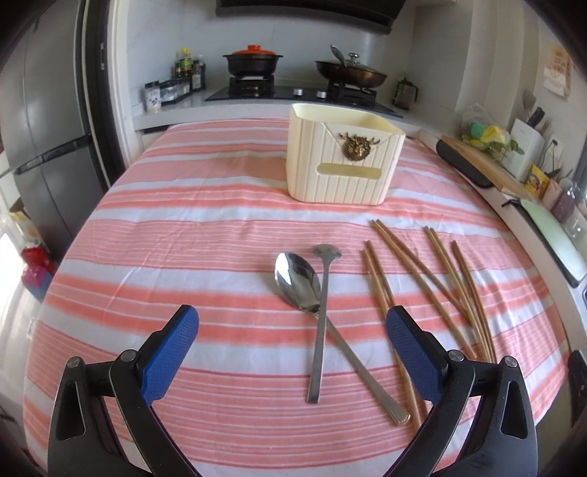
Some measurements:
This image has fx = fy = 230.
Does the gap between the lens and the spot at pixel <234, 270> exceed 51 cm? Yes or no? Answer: No
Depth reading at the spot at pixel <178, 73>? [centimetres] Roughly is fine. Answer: Maybe 74 cm.
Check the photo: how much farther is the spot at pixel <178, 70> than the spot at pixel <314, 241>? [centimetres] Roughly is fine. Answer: Close to 45 cm.
